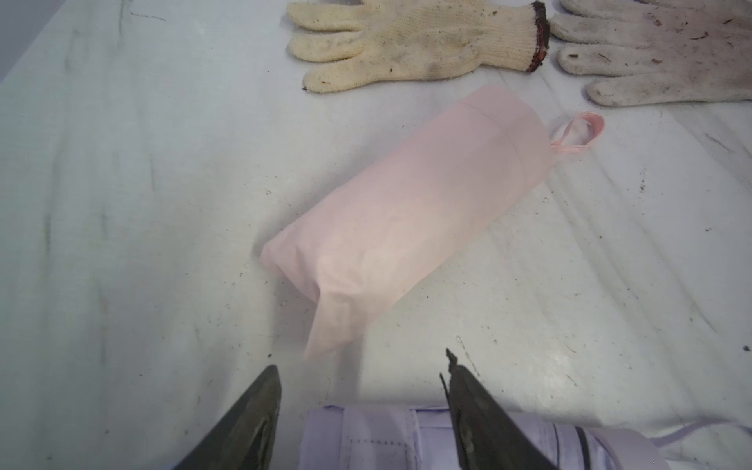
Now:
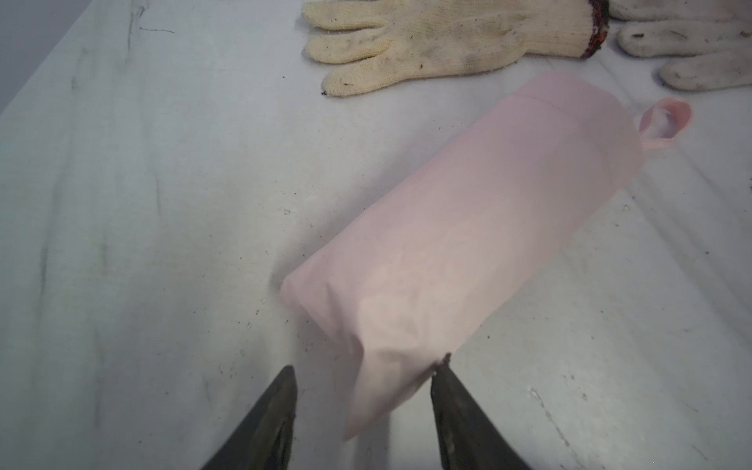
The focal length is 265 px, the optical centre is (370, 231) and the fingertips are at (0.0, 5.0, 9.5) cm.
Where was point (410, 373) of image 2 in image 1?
[357, 312]
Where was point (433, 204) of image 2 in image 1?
[384, 188]
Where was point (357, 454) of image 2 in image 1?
[333, 383]
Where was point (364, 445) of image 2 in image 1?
[338, 377]
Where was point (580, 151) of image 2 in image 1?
[502, 151]
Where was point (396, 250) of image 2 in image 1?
[350, 221]
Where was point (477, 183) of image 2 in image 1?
[420, 173]
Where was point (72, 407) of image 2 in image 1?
[79, 349]
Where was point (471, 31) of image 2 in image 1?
[436, 42]
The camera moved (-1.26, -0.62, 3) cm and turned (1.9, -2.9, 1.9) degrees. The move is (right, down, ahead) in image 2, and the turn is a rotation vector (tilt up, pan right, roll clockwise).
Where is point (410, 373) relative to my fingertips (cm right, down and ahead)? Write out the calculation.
In image 1: (357, 312)
Lens distortion: small
With the camera's turn undone = (357, 312) rotated by (-1.9, 2.9, -1.9) degrees = (373, 322)
Parallax in y = 322 − 373 = -51 px
Pixels from centre = 322 − 231 = 91 px
Depth = (focal length × move down − pixels from centre × move ahead) ÷ parallax = (265 × (-0.62) − 91 × 3) ÷ (-51) = (-164.3 − 273) ÷ (-51) = -437.3 ÷ (-51) = 8.6 cm
Right of the camera ≈ 1.3 cm
Down from the camera ≈ 4.3 cm
Offset = (right, down, depth) − fingertips = (1.3, 4.3, 8.6) − (0.0, 5.0, 9.5) = (1.3, -0.7, -0.9) cm
Is that point where the fingertips would close? maybe
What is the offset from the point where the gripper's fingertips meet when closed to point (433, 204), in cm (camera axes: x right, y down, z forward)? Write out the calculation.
In image 1: (384, 188)
Lens distortion: small
With the camera's turn undone = (384, 188) rotated by (-1.9, 2.9, -1.9) degrees = (396, 196)
Parallax in x = 396 − 433 = -37 px
Pixels from centre = 396 − 370 = 26 px
Depth = (focal length × move right − pixels from centre × move ahead) ÷ parallax = (265 × (-1.26) − 26 × 3) ÷ (-37) = (-333.9 − 78) ÷ (-37) = -411.9 ÷ (-37) = 11.1 cm
Right of the camera = (x − centre x) × depth ÷ focal length = (433 − 370) × 11.1 ÷ 265 = 2.6 cm
Down from the camera = (y − centre y) × depth ÷ focal length = (204 − 231) × 11.1 ÷ 265 = -1.1 cm
Offset = (right, down, depth) − fingertips = (2.6, -1.1, 11.1) − (0.0, 5.0, 9.5) = (2.6, -6.1, 1.6) cm
Is that point where the fingertips would close? no
